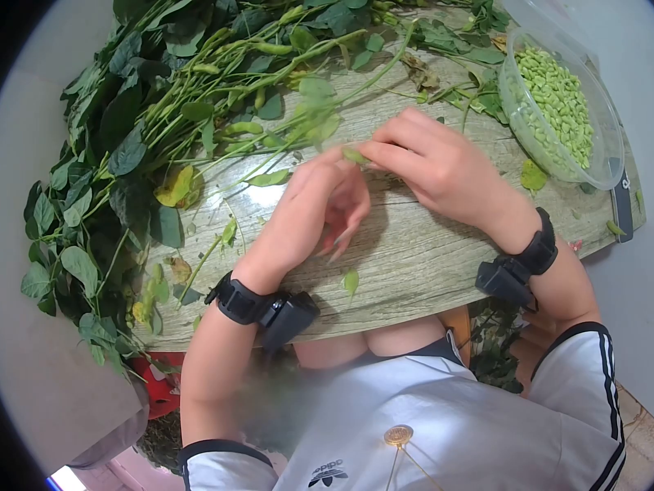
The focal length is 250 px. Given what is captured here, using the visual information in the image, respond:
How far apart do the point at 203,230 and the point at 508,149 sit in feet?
1.268

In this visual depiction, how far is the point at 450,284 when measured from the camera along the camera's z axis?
24.3 centimetres

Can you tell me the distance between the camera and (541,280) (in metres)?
0.187

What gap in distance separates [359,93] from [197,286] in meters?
0.304

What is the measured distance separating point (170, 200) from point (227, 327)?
18.3 centimetres

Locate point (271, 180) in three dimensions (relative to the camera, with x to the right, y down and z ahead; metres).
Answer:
(-0.061, -0.071, 0.265)

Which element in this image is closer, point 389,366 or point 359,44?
point 359,44

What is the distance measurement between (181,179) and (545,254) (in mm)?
418

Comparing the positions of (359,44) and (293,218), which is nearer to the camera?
(293,218)

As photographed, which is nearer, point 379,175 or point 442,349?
point 379,175

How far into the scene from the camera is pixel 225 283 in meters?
0.209

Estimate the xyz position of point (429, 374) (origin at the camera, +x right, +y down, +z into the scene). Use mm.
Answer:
(172, 225, 366)

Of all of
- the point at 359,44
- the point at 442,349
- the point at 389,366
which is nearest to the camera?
the point at 359,44

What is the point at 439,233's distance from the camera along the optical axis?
9.64 inches

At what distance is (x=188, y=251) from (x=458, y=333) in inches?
23.68

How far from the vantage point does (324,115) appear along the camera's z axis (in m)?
0.253

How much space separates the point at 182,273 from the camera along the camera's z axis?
0.285m

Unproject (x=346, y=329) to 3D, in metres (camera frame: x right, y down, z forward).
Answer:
(0.020, 0.091, 0.260)

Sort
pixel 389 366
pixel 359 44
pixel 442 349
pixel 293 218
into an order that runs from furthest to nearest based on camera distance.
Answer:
1. pixel 442 349
2. pixel 389 366
3. pixel 359 44
4. pixel 293 218

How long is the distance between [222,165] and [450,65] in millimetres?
321

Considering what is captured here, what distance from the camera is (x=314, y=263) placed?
26.4cm

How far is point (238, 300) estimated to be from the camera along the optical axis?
0.207 metres

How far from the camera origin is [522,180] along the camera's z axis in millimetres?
227
